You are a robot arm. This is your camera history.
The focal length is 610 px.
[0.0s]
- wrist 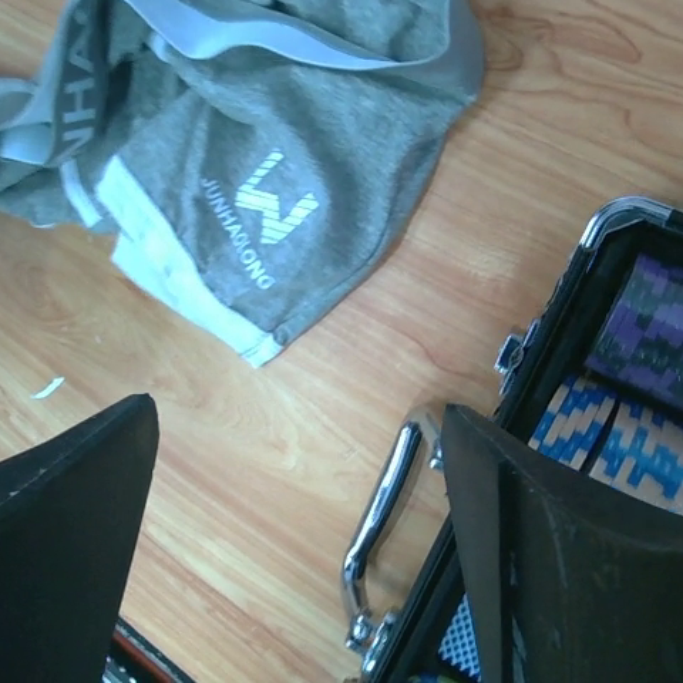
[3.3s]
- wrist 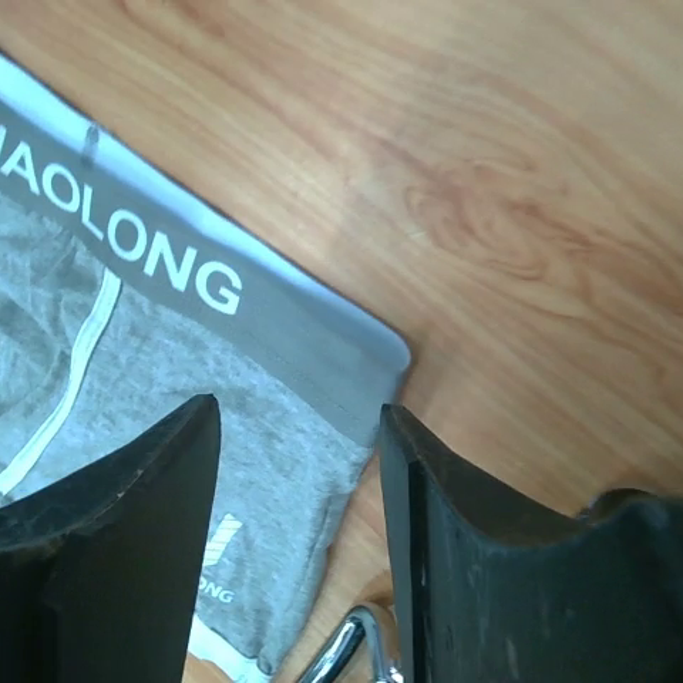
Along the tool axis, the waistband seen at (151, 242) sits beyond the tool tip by 88 mm.
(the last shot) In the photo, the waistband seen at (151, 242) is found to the left of the gripper.
